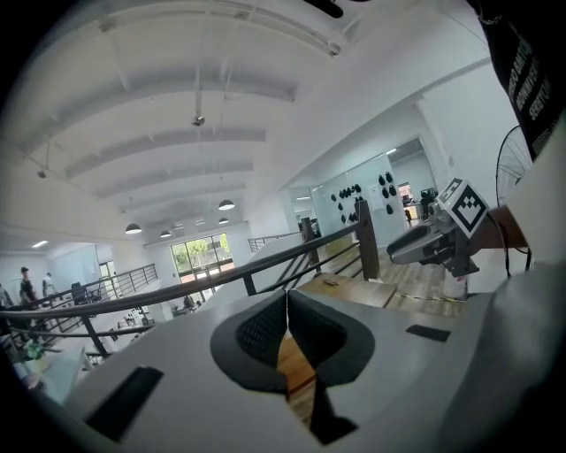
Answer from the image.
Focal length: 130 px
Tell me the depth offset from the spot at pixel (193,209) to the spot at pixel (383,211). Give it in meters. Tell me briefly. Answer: Looks like -2.55 m.
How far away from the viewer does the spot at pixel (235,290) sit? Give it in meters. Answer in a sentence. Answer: That's 2.14 m.
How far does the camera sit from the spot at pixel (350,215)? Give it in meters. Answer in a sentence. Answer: It's roughly 3.91 m from the lens.
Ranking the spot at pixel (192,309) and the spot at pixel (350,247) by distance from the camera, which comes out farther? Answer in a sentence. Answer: It's the spot at pixel (192,309).
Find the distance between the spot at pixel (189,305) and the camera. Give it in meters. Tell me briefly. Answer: Looks like 5.99 m.
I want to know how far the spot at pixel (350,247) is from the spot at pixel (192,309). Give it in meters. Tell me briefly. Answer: Approximately 8.76 m.
